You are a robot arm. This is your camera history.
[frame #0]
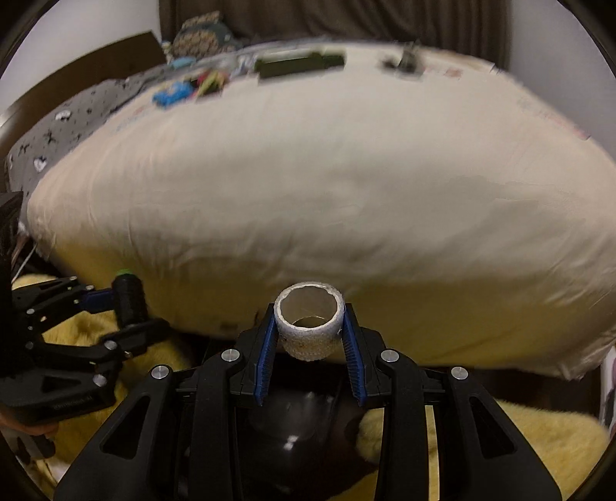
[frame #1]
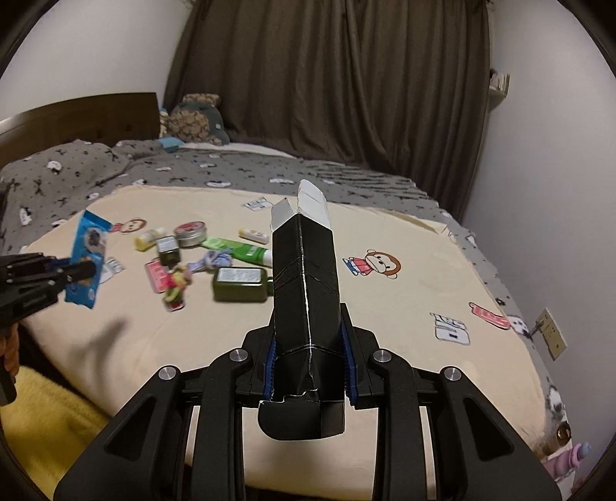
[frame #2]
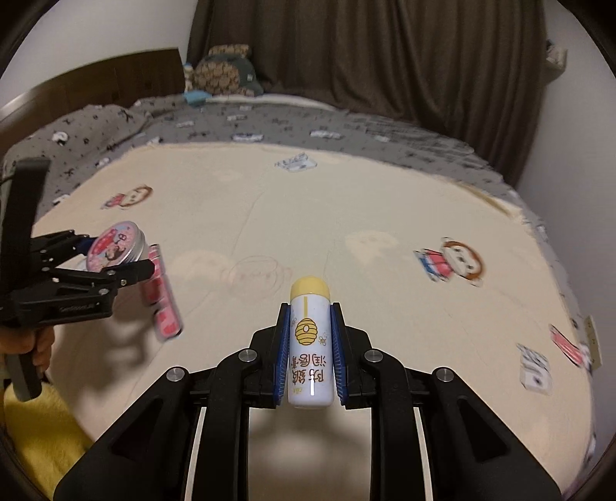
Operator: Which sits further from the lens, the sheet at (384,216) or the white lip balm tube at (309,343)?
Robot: I'd go with the sheet.
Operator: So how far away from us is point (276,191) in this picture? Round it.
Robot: 38 centimeters from the camera.
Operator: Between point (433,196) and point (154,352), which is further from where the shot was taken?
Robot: Point (433,196) is further away.
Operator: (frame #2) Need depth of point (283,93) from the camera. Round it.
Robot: Looks like 134 centimeters.
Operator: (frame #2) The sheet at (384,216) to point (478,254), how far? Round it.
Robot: The distance is about 17 centimeters.
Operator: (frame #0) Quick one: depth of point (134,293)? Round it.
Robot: I'd estimate 13 centimeters.
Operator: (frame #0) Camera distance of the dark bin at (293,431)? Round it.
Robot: I'd say 35 centimeters.
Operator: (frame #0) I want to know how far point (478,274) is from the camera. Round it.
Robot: Looks like 10 centimeters.
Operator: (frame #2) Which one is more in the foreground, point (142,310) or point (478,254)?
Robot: Should be point (142,310).
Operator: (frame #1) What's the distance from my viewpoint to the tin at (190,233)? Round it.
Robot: About 41 centimeters.
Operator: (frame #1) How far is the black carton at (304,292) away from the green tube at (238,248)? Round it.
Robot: Close to 34 centimeters.
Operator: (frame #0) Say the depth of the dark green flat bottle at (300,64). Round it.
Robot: Approximately 20 centimeters.
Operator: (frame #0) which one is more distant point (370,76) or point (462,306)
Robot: Farther: point (370,76)
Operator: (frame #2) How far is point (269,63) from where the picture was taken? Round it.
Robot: Point (269,63) sits about 123 centimeters away.
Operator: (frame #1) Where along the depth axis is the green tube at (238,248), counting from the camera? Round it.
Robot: I'd estimate 41 centimeters.
